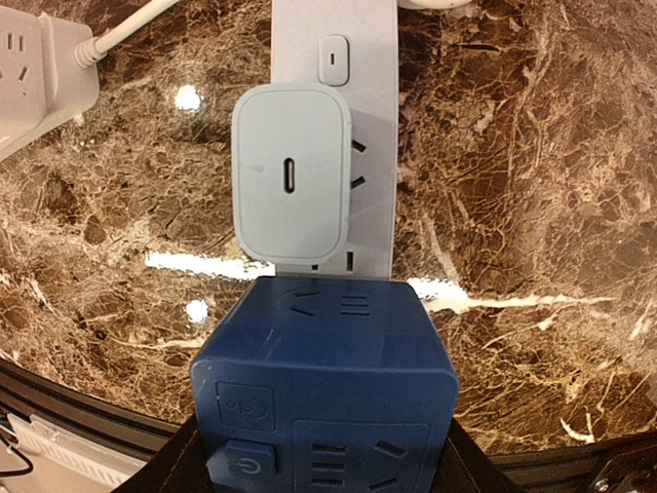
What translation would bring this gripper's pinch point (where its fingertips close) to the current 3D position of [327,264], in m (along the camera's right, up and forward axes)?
(0.003, 0.046, 0.036)

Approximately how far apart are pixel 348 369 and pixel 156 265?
134 mm

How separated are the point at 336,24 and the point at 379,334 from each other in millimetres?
99

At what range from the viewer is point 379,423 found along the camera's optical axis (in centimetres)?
7.0

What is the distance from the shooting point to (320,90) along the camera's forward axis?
0.237ft

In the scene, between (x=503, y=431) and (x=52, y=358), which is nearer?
(x=503, y=431)

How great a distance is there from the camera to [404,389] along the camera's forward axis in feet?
0.222

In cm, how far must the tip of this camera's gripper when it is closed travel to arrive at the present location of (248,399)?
3.3

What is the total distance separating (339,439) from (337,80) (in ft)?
0.346

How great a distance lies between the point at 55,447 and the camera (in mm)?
238

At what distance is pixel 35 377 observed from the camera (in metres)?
0.213

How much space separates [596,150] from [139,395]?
0.981 ft

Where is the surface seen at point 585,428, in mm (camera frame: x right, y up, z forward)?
(188, -127, 175)

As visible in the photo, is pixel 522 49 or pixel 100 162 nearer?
pixel 522 49

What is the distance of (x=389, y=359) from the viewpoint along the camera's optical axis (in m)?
0.071

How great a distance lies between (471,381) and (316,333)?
131 mm

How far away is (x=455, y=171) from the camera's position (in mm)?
140

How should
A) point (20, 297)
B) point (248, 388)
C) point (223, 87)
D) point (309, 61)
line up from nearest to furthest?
point (248, 388), point (309, 61), point (223, 87), point (20, 297)

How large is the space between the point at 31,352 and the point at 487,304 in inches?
12.48

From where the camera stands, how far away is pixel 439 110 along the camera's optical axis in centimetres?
13.3

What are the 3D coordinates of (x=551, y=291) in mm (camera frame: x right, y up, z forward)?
(118, -22, 150)

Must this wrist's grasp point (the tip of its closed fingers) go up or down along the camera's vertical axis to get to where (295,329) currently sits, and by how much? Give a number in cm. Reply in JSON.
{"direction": "up", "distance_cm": 3.2}

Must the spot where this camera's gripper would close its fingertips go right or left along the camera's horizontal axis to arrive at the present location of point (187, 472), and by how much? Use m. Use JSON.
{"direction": "left", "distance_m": 0.031}

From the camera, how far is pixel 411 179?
0.143m

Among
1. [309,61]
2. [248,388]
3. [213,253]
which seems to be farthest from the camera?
[213,253]

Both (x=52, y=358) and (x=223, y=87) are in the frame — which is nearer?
(x=223, y=87)

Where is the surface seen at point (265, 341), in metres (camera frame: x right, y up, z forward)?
(-0.012, -0.022, 0.078)
